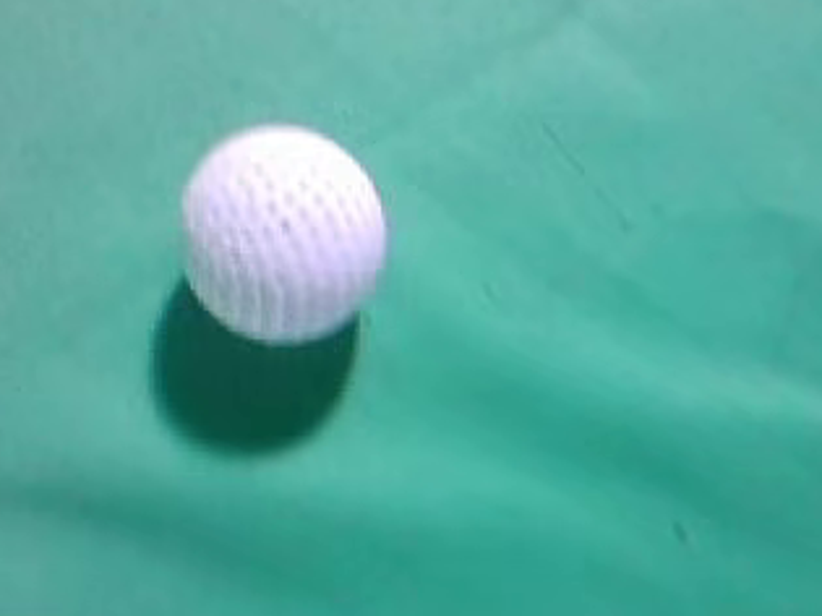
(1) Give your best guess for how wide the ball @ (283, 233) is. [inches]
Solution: It measures about 1.5 in.
